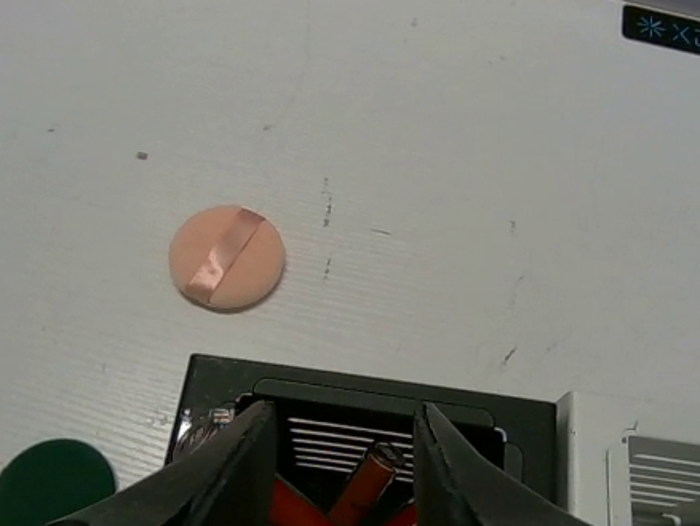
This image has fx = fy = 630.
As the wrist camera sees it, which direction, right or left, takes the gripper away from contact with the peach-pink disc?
right

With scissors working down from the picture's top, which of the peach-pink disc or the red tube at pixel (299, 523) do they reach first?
the peach-pink disc

